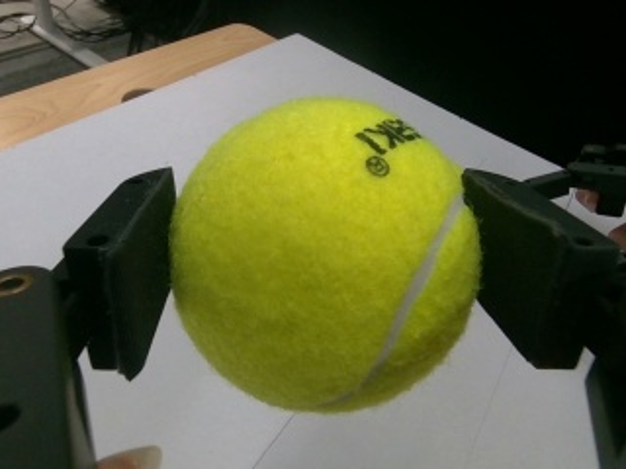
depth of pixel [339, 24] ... 47.6 inches.
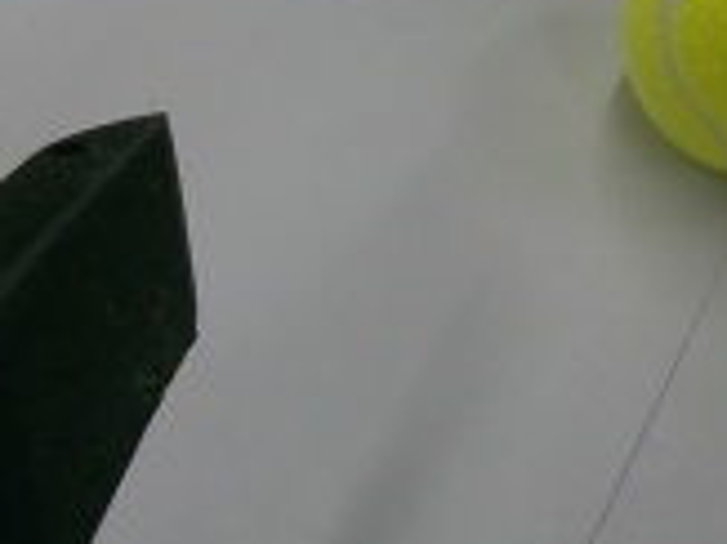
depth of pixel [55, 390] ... 3.1 inches.
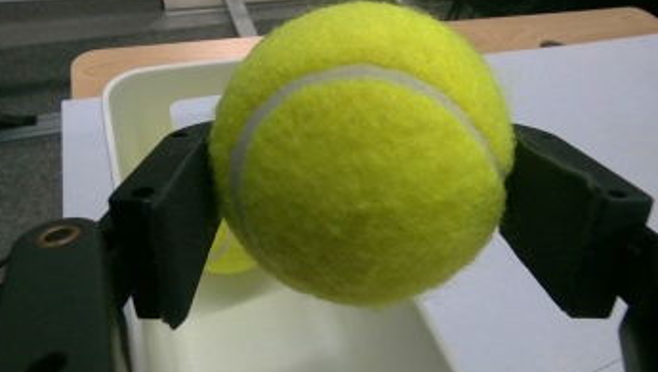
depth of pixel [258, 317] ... 9.1 inches.
